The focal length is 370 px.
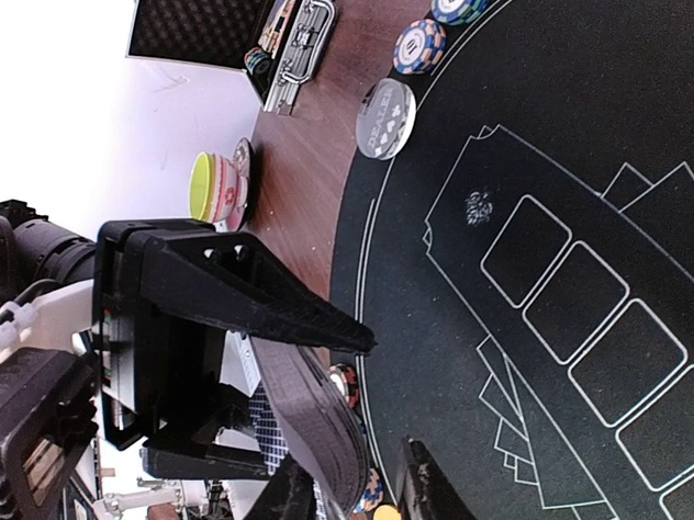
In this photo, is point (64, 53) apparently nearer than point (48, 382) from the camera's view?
No

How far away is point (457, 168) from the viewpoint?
0.199m

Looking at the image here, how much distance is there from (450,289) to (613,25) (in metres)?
0.161

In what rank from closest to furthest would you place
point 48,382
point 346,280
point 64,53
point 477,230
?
point 48,382
point 477,230
point 346,280
point 64,53

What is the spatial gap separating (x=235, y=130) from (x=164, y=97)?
0.496 feet

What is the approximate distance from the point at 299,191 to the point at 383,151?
0.549 ft

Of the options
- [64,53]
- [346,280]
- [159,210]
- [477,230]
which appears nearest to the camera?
[477,230]

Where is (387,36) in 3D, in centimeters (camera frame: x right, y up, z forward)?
(3.2, 18.3, 26.7)

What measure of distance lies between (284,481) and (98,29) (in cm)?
66.6

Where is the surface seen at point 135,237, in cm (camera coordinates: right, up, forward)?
(-7.1, 0.7, 11.1)

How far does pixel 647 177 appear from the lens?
0.355ft

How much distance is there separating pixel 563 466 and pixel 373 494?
15.6 cm

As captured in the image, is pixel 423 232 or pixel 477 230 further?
pixel 423 232

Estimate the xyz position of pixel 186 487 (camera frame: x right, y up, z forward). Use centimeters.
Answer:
(-48.1, -67.8, 89.8)

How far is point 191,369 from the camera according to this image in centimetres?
15.5

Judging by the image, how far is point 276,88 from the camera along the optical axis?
408mm

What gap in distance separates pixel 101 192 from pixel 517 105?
71.5 centimetres

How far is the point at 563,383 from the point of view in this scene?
13.7 centimetres

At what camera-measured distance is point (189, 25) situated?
1.537ft

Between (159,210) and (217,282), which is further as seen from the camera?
(159,210)

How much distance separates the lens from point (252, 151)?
1.871ft

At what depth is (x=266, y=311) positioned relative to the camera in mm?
111

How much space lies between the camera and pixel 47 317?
0.324 feet
